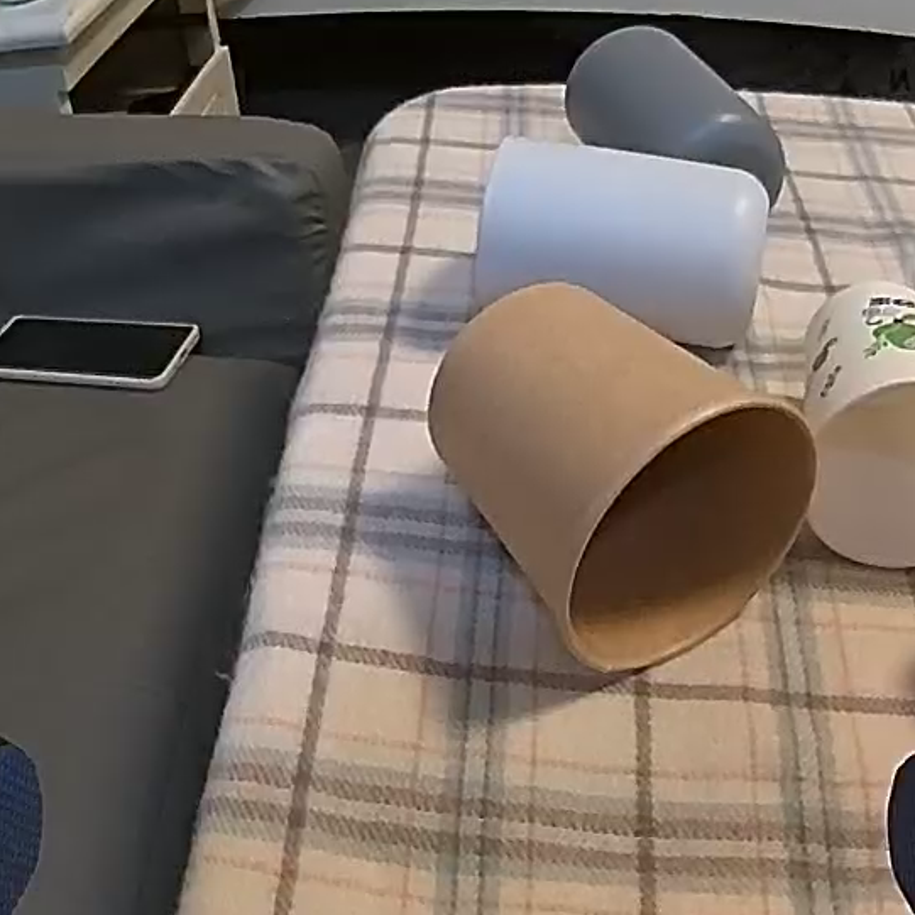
Were the phone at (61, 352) and the brown paper cup swapped, would the camera then see the phone to the left or right of the brown paper cup? -> right
If the camera may only move in a straight line, which of the phone or the brown paper cup is the shorter trip to bump? -> the brown paper cup
If the robot kept only the left half of the image, would the phone still be visible? -> yes
